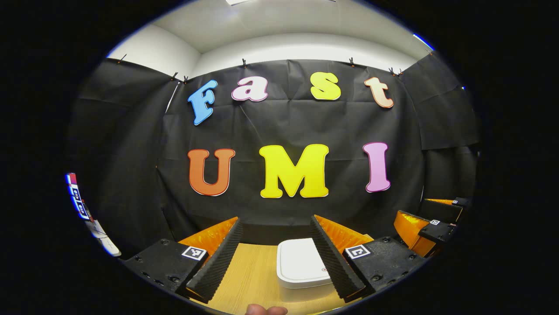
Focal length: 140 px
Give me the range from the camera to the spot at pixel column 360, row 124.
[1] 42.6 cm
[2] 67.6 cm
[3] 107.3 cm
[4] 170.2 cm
2
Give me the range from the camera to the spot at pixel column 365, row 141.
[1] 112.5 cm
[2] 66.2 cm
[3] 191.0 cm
2
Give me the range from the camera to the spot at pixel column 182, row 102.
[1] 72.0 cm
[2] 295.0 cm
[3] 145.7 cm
1
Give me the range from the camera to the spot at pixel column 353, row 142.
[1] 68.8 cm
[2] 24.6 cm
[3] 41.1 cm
1
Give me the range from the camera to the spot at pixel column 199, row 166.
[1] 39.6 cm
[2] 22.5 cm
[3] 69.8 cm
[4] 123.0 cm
3
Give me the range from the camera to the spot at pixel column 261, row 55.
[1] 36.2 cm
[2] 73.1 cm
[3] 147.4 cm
2
